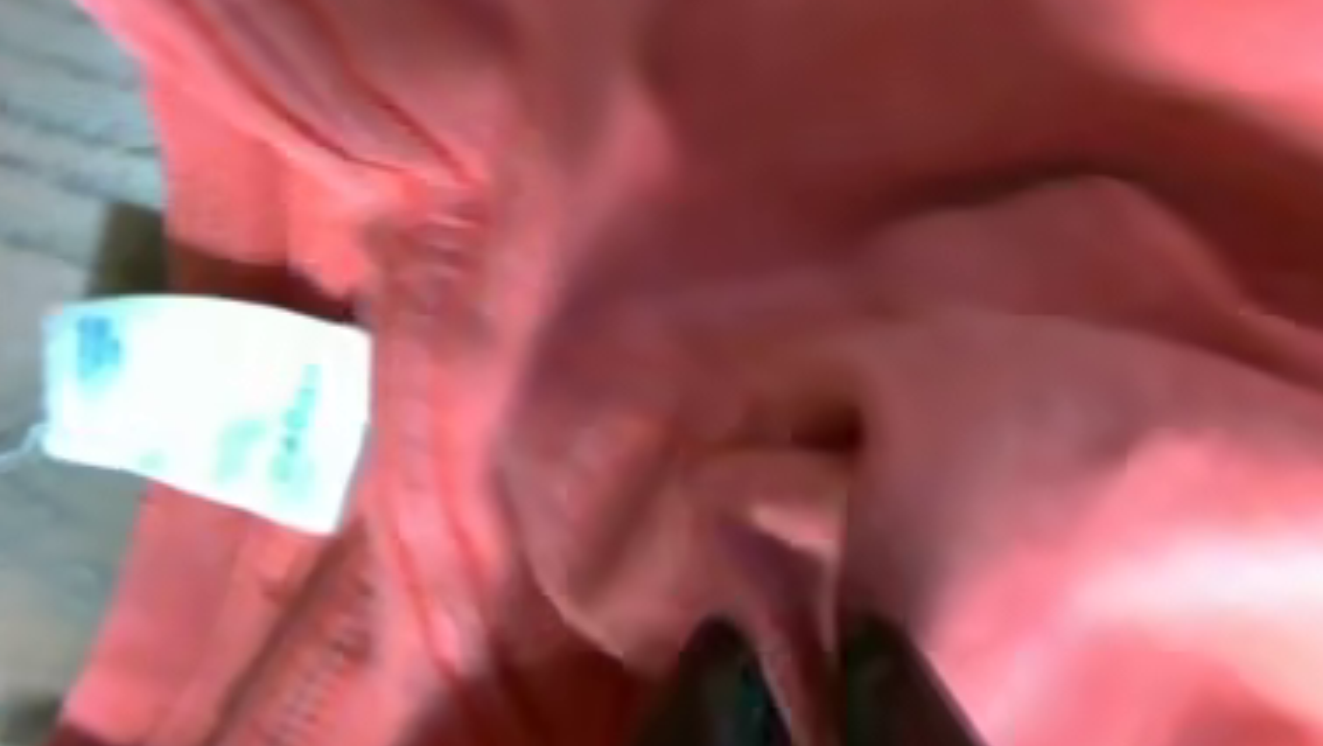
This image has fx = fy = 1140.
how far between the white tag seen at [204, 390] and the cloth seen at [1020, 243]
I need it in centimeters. 9.8 centimeters.
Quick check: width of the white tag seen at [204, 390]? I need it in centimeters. 3.7 centimeters.
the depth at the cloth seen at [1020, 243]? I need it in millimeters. 129 millimeters.
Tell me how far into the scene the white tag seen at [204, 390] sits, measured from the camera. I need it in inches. 5.3 inches.
